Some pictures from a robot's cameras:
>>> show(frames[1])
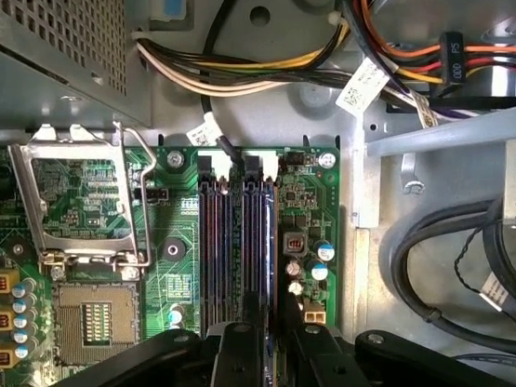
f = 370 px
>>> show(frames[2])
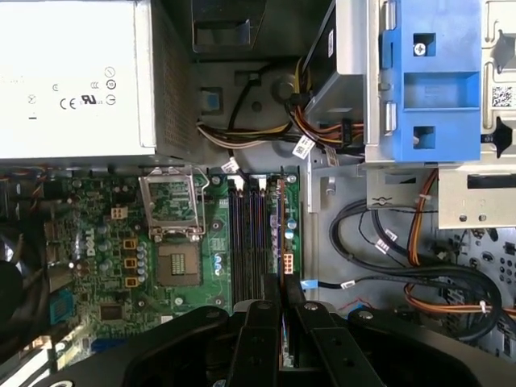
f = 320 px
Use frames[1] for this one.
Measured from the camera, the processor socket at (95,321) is 175 mm away.
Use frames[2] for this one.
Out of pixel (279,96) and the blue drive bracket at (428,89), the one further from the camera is pixel (279,96).
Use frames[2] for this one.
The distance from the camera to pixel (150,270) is 308 mm.
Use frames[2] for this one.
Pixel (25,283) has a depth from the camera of 233 mm.
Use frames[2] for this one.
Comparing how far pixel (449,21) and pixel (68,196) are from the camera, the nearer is pixel (449,21).
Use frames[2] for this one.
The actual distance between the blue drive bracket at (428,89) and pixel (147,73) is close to 138 mm.
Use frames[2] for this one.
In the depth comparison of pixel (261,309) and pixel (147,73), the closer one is pixel (261,309).
